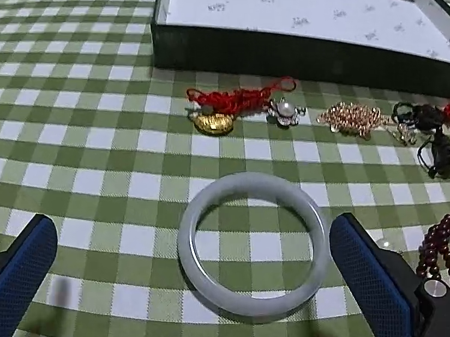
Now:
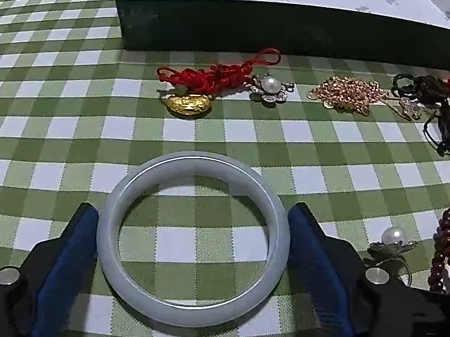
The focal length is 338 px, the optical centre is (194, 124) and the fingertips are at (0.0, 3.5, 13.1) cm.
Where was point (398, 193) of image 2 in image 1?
[390, 210]
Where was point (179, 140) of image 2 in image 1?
[205, 155]
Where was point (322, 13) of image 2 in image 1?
[335, 47]
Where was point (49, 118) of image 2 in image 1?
[87, 128]
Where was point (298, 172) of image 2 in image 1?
[306, 188]
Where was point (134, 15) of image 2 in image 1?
[166, 38]
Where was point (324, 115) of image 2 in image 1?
[330, 138]
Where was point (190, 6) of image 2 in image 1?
[219, 35]
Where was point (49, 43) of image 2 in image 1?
[83, 55]
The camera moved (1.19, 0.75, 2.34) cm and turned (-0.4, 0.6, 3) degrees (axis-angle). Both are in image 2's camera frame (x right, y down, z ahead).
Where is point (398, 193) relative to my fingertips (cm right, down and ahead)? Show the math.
Match in image 1: (390, 210)
Lens distortion: too large to triangulate
Estimated depth ≈ 13.6 cm
Right of the camera ≈ 9.6 cm
Down from the camera ≈ 3.3 cm
Offset = (right, down, depth) - fingertips = (9.6, 3.3, 13.6) - (0.0, 3.5, 13.1) = (9.6, -0.2, 0.5) cm
Between the fingers? no
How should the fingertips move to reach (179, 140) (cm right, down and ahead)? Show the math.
Match in image 1: (205, 155)
Lens distortion: small
With the camera's turn undone = (205, 155) rotated by (0.4, -0.6, -3) degrees = (203, 152)
Shift in x = 203 - 179 = 24 px
Pixels from centre = 203 - 194 = 9 px
Depth = (focal length * move right - pixels from centre * move ahead) / shift = (338 * 1.19 - 9 * 2.34) / 24 = (402.22 - 21.06) / 24 = 381.16 / 24 = 15.9 cm
Right of the camera = (x - centre x) * depth / focal length = (179 - 194) * 15.9 / 338 = -0.7 cm
Down from the camera = (y - centre y) * depth / focal length = (140 - 124) * 15.9 / 338 = 0.8 cm
Offset = (right, down, depth) - fingertips = (-0.7, 0.8, 15.9) - (0.0, 3.5, 13.1) = (-0.7, -2.7, 2.8) cm
Between the fingers? no
